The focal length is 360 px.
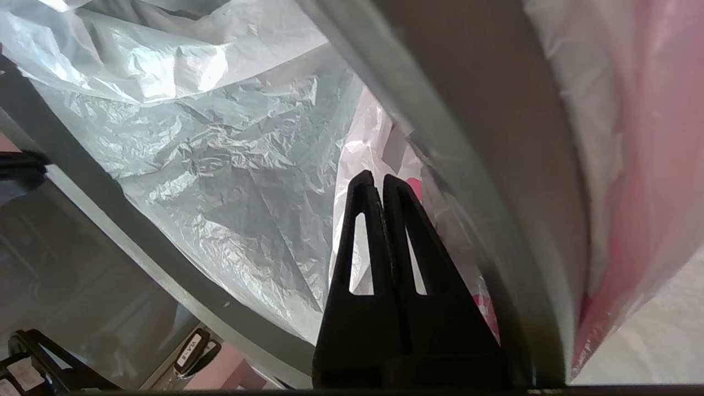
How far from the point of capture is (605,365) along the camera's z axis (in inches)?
19.55

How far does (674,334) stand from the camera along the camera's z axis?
15.29 inches

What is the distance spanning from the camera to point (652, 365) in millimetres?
445

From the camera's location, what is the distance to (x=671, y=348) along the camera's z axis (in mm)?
406

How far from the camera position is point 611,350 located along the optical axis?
46.7 cm

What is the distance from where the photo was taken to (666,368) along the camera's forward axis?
435mm

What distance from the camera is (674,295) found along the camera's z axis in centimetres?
35.2
